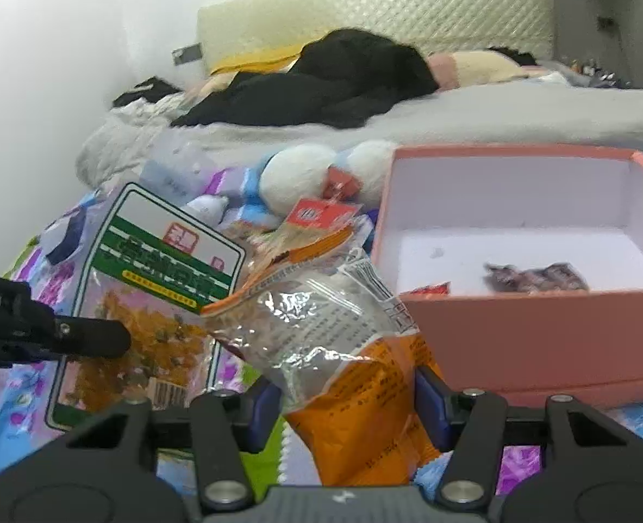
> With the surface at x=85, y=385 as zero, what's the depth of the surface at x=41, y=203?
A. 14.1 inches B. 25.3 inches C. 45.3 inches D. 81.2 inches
C.
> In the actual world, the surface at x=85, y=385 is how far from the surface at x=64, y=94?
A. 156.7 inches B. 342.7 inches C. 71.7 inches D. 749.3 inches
C.
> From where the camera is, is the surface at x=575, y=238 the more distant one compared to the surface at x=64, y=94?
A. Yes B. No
B.
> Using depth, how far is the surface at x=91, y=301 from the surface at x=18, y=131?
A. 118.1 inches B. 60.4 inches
B.
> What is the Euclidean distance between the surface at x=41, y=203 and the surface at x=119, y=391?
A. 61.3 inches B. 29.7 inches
A.
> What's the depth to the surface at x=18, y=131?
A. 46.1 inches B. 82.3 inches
A.
